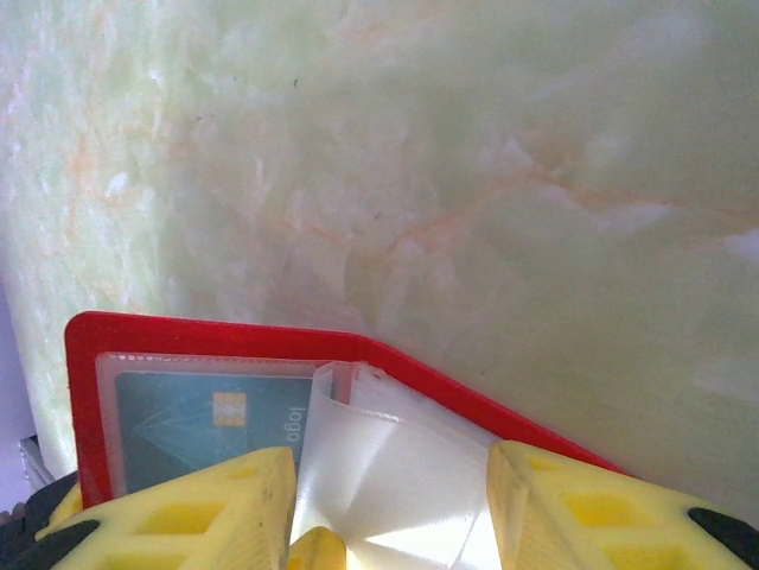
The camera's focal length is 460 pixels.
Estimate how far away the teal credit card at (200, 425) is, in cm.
10.6
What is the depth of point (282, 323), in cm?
14.6
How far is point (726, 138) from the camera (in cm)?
6.6
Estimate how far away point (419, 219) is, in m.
0.104
